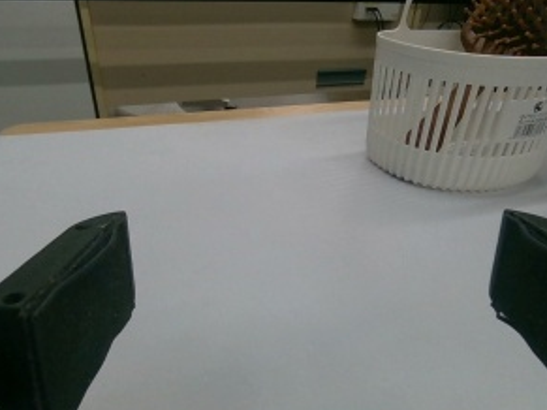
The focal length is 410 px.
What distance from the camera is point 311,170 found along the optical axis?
1.109ft

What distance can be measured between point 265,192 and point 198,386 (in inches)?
6.42

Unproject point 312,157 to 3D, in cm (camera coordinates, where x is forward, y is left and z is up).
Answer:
(36.0, -3.5, 4.2)

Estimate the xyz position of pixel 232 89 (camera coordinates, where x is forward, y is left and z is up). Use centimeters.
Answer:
(148.9, 15.1, 42.3)

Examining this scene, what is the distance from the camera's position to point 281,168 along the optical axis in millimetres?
338

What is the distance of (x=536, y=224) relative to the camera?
0.083 m

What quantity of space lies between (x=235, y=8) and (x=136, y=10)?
1.038ft

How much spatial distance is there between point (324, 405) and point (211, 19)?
54.05 inches

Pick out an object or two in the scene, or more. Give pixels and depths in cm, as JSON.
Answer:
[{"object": "white basket", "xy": [470, 121], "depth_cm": 28.0}, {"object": "small white sticker", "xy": [532, 125], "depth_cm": 28.7}]

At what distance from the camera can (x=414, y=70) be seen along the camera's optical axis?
0.283 m

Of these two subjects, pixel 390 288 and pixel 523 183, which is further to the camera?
pixel 523 183

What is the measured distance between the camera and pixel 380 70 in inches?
12.21

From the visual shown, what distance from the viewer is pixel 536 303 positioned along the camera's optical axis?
0.081 metres

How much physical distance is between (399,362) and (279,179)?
0.175m

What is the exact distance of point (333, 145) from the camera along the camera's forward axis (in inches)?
15.16

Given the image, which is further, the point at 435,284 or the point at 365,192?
the point at 365,192

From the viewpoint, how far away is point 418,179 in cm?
31.6

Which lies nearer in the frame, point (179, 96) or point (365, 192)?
point (365, 192)
